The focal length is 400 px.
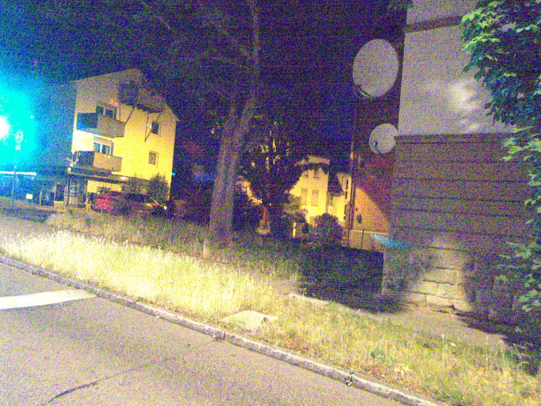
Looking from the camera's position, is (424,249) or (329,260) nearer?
(424,249)

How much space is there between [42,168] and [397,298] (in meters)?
29.8

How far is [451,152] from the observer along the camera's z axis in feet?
23.2

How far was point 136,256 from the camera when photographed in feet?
25.4

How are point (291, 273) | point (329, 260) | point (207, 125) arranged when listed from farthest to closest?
1. point (207, 125)
2. point (329, 260)
3. point (291, 273)

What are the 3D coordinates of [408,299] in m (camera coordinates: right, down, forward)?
(2.44, 1.64, 7.17)

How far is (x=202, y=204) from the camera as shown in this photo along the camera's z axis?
2057 centimetres

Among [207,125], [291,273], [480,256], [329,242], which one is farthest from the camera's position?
[207,125]

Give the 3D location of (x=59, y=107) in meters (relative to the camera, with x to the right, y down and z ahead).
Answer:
(-16.03, -6.94, 29.54)

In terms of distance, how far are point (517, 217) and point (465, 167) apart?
108 centimetres

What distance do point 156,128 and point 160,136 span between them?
9.65 feet

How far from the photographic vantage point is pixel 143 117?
34.4 metres

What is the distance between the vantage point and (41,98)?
3069 centimetres

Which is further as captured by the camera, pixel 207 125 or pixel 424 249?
pixel 207 125

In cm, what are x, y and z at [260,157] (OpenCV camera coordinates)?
(-56, -233, 2123)

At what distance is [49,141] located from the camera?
97.9 ft

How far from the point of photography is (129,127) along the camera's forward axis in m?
33.1

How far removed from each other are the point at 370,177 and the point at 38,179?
2526 centimetres

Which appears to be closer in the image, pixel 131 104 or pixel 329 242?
pixel 329 242

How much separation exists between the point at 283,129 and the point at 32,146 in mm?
22240

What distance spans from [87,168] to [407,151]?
1093 inches

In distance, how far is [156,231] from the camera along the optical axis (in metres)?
12.7

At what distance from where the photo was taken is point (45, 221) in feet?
43.1
